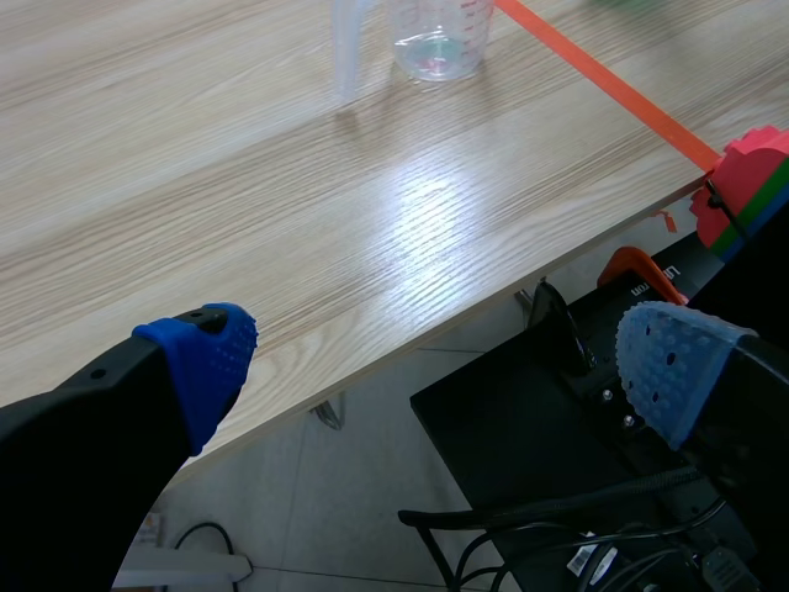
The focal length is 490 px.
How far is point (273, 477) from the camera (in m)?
0.96
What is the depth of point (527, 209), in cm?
32.2
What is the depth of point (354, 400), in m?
1.03
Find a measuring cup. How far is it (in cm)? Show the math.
Location: (439, 36)
Opposite edges: (392, 40), (486, 40)
Span in pixels = 486 - 392 = 94 px
Physical span ≈ 7.1 cm
Distance from the camera = focal length × physical span / span in pixels = 490 × 7.1 / 94 = 37.0 cm
